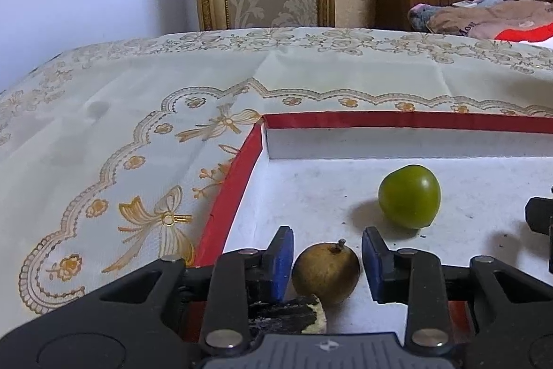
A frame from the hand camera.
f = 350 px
The width of the green tomato at (x=410, y=191) is 3.4 centimeters.
